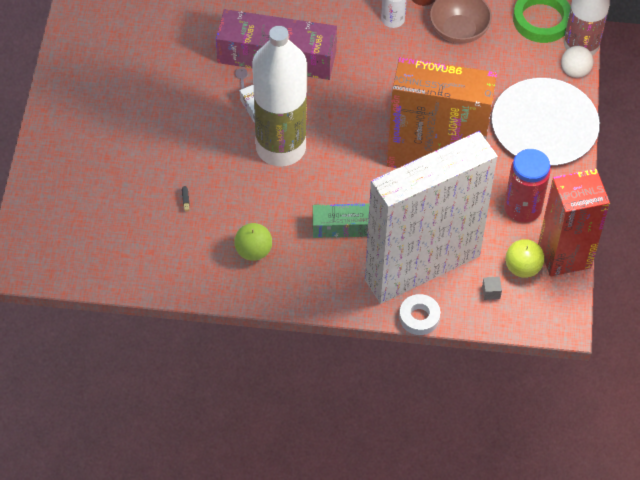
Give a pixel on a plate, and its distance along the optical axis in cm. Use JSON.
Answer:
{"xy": [546, 119], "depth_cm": 297.0}

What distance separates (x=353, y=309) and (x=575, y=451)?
3.495 ft

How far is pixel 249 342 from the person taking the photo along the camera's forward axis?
3779 millimetres

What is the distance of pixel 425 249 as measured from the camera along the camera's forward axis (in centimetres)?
269.9

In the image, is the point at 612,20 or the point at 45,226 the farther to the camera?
the point at 612,20

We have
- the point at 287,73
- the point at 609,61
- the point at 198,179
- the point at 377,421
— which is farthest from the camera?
the point at 609,61

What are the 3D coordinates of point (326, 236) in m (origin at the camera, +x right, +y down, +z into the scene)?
(0.011, -0.006, 2.837)

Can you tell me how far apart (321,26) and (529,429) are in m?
1.14

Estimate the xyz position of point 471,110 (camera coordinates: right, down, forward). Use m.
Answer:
(0.247, -0.211, 2.737)

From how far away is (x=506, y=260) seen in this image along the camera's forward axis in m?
2.78

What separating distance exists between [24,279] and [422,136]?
70.5cm

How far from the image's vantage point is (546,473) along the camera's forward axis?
11.866ft

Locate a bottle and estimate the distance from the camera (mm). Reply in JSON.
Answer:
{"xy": [280, 100], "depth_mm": 2755}

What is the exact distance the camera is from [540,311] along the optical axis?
9.086 feet

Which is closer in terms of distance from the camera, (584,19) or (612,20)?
(584,19)

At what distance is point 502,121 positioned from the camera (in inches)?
116.36

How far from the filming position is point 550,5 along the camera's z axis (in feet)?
10.20

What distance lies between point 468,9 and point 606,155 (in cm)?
107.7

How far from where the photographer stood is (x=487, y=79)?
274.0 cm
